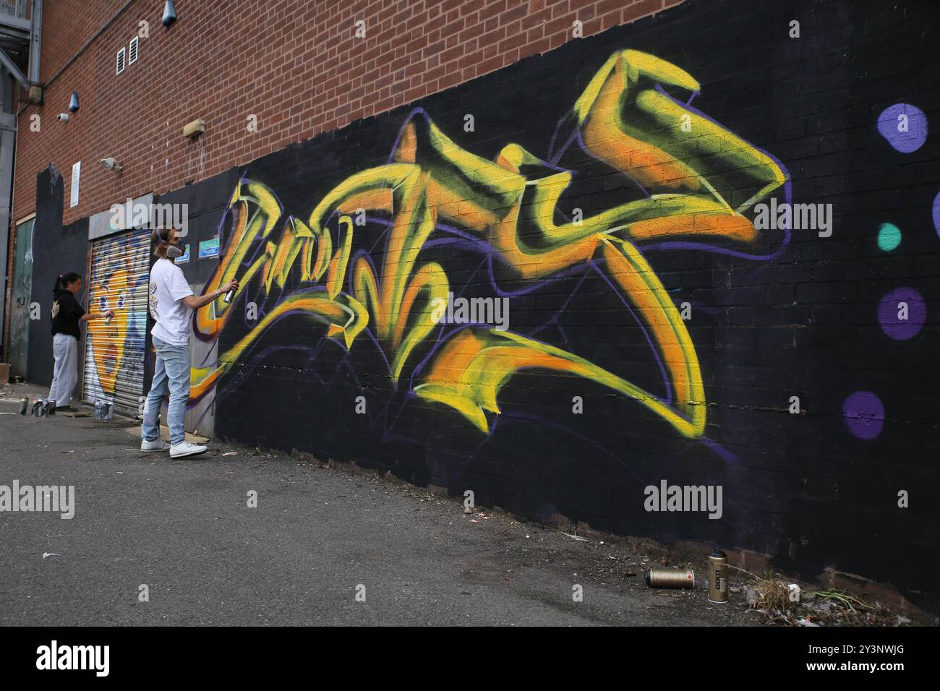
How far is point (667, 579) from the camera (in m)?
3.52
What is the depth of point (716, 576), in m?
3.37
